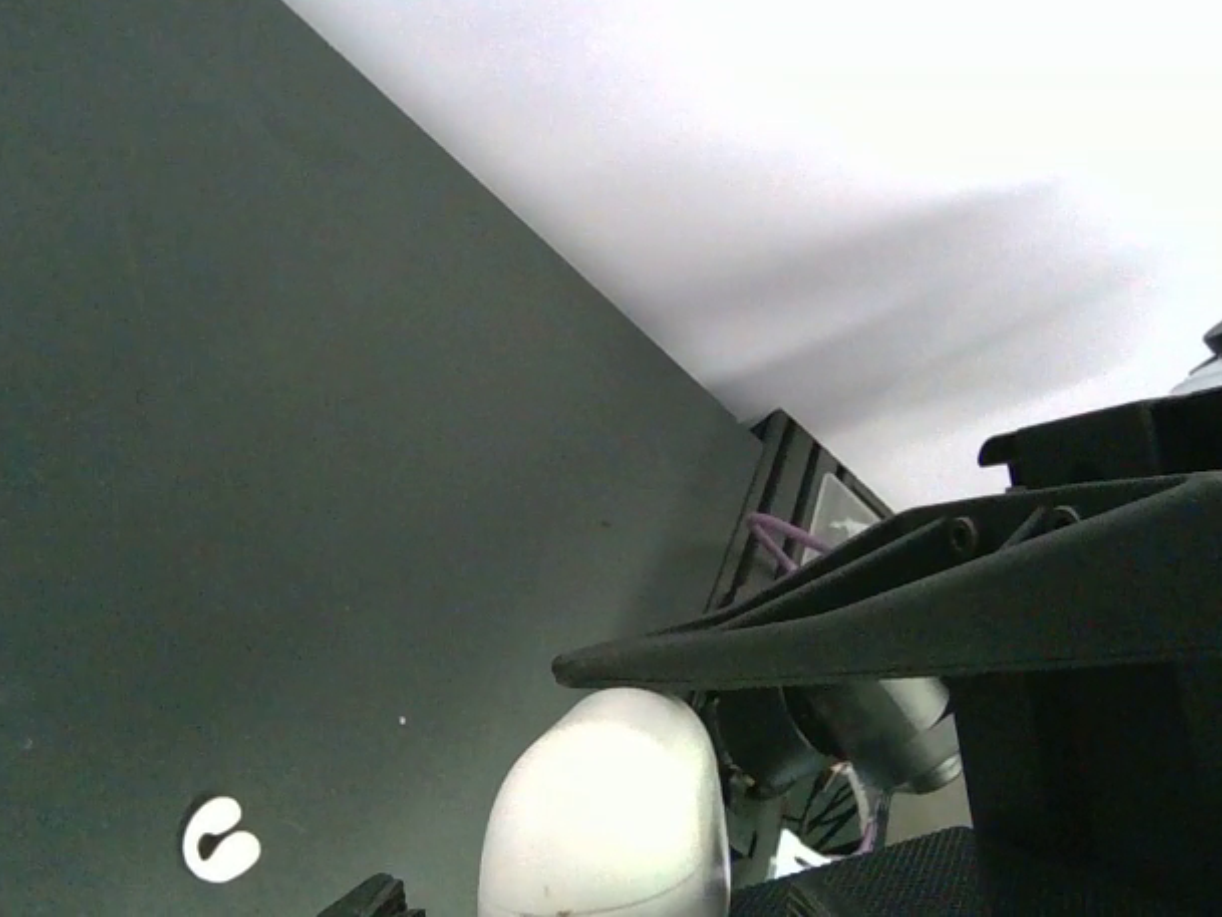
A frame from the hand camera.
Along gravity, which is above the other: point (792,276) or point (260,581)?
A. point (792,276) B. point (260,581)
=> A. point (792,276)
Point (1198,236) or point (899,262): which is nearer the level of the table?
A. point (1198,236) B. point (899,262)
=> B. point (899,262)
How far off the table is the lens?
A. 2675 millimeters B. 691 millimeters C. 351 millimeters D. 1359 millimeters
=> C. 351 millimeters
